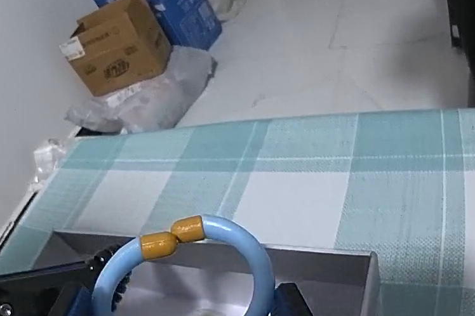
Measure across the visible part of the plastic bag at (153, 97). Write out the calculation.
True span ≈ 42.8 cm
Endpoints: (96, 131), (214, 63)
Apparent span = √((214 − 96)² + (131 − 63)²) = 136 px
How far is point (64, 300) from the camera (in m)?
0.11
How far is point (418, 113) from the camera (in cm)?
22.8
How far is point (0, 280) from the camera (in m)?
0.13
